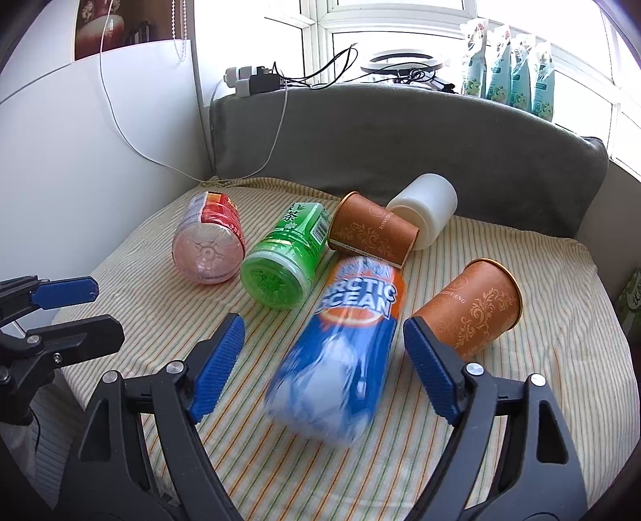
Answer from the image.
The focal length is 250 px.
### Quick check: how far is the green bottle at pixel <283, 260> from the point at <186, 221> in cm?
11.7 centimetres

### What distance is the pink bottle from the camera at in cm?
23.5 centimetres

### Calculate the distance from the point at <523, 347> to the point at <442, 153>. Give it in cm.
30.9 centimetres

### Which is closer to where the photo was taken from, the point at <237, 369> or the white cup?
the point at <237, 369>

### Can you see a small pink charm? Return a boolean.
false

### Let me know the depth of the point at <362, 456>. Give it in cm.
12.1 centimetres

